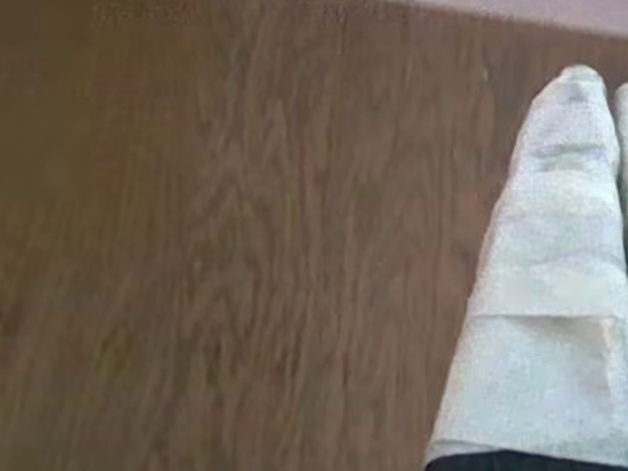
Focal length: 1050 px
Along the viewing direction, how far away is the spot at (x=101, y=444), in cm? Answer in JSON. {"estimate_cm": 70.5}
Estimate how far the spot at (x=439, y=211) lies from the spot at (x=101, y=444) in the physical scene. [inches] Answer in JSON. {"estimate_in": 10.4}
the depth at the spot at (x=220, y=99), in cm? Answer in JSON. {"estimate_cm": 75.9}
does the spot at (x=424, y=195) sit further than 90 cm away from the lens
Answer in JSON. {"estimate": false}
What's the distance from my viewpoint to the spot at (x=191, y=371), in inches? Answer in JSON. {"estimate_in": 28.0}
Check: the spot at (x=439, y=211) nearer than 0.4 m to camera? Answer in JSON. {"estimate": false}
